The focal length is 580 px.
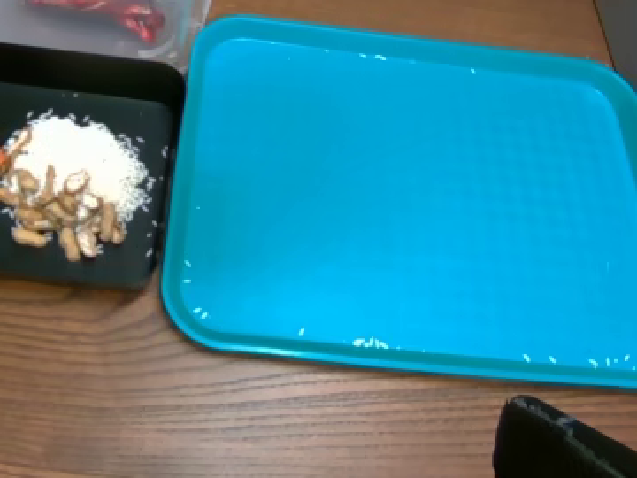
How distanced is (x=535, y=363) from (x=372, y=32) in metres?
0.31

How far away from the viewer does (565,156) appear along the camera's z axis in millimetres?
544

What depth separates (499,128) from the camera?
54.0 cm

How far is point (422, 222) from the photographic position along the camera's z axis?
19.06 inches

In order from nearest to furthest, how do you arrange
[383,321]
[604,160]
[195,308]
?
1. [195,308]
2. [383,321]
3. [604,160]

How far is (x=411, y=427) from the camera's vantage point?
1.374ft

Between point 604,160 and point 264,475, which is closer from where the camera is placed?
point 264,475

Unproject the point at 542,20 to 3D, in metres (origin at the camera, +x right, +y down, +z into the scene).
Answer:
(0.223, -0.223, 0.615)

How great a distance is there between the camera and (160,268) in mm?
414

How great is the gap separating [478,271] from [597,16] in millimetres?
342

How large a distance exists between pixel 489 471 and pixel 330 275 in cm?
17.1

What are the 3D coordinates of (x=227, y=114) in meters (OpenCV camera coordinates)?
(-0.078, -0.106, 0.479)

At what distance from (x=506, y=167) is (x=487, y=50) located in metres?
0.12

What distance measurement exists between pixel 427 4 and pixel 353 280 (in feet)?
1.02

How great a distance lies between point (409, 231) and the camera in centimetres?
47.8

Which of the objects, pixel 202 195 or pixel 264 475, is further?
pixel 202 195

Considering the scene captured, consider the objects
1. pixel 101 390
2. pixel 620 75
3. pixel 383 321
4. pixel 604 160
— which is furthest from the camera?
pixel 620 75

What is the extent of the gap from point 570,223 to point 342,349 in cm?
23.2

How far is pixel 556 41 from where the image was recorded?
23.85 inches

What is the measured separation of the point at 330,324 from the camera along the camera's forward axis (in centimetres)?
43.1

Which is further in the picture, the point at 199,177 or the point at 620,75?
the point at 620,75

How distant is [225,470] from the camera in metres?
0.38

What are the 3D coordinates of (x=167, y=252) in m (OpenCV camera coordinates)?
(-0.110, 0.010, 0.406)
